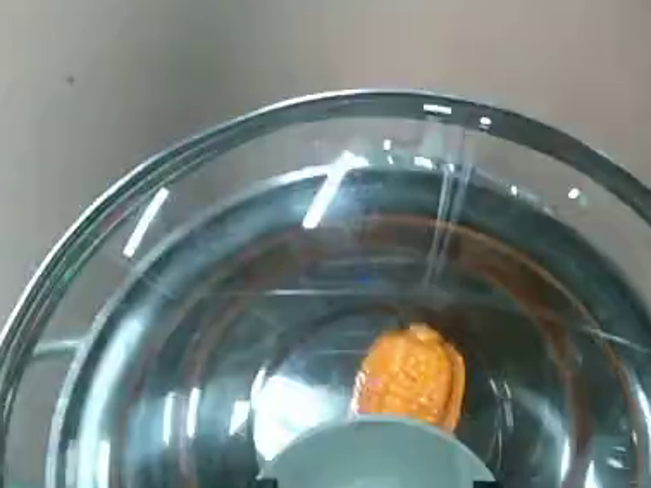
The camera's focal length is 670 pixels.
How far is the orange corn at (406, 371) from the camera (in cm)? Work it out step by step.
Actual span ~ 4.5 cm
Endpoints: (361, 362), (464, 384)
Span in pixels = sqrt((464 - 361)**2 + (384 - 362)**2) = 105 px
Depth = focal length * actual span / span in pixels = 670 * 4.5 / 105 = 28.7 cm
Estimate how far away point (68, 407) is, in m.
0.212
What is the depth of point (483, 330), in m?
0.278
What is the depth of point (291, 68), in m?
0.369
